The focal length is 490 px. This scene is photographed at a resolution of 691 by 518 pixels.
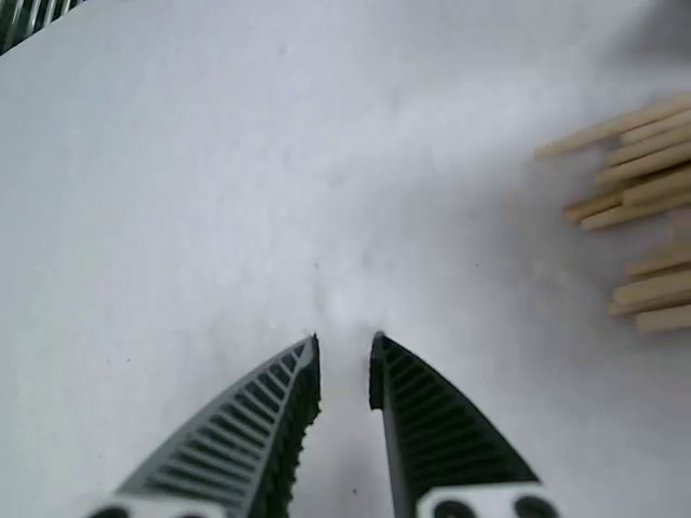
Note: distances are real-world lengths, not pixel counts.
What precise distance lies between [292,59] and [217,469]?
0.674 ft

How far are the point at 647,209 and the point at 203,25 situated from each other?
255mm

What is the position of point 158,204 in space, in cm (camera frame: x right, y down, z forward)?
(-9.2, -2.7, 24.1)

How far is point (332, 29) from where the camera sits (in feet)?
0.775

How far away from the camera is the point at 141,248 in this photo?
0.232 meters

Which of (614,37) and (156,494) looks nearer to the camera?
(156,494)

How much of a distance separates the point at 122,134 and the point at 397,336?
0.208 m

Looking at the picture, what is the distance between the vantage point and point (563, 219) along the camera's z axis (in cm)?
15.4

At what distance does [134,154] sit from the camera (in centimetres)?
26.5

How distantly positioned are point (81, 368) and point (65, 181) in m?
0.122

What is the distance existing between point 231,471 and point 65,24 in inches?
15.79

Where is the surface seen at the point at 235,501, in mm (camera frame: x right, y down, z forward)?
(-17, 39, 78)

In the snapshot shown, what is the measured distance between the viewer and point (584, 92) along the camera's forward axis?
16.6cm

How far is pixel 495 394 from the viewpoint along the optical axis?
14.3 centimetres

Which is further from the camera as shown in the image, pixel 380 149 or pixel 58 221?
pixel 58 221

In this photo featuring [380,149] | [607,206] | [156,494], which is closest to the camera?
[156,494]

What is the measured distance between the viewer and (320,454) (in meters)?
0.158

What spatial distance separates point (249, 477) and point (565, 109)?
0.152 m

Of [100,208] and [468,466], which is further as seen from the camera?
[100,208]

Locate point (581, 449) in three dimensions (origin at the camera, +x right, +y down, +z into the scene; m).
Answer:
(0.062, 0.050, 0.129)

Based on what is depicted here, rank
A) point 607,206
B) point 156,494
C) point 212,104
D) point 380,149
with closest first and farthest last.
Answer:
point 156,494
point 607,206
point 380,149
point 212,104

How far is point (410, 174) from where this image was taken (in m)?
0.185

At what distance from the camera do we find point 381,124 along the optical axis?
0.658ft
